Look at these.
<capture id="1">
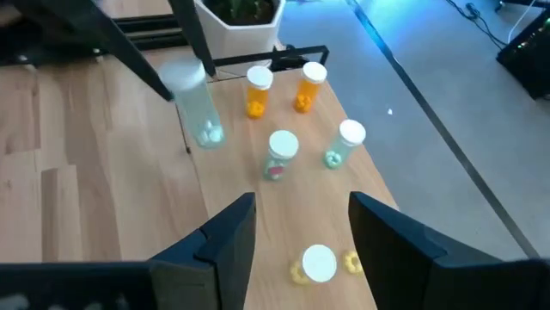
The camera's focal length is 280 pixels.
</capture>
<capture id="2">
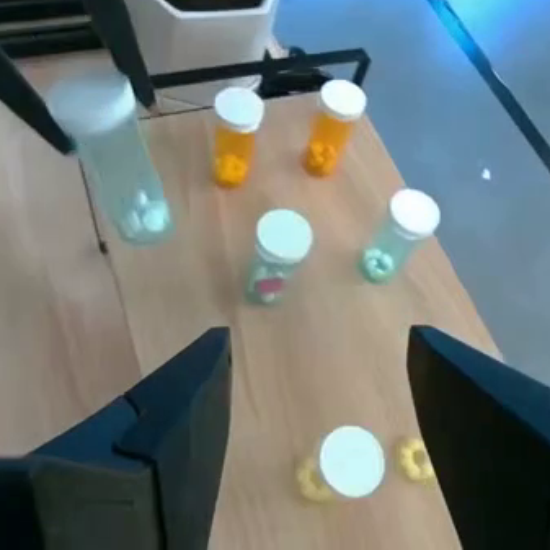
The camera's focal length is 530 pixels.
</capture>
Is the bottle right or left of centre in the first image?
left
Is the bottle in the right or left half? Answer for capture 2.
left
